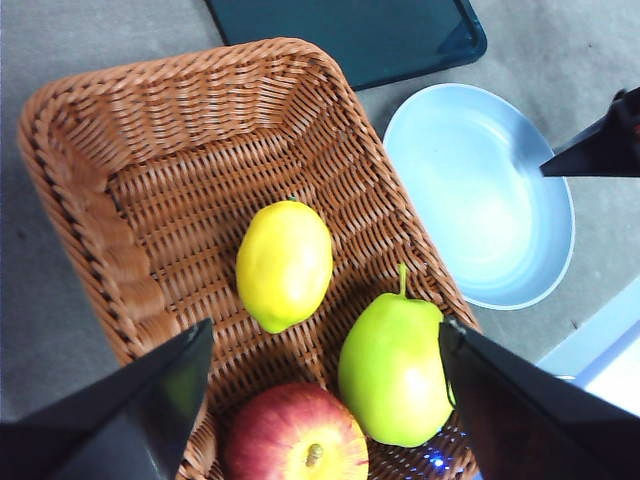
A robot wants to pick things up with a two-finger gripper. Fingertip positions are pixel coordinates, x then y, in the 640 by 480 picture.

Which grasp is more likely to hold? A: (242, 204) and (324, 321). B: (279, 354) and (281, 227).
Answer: A

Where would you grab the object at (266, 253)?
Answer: [[215, 268], [336, 272]]

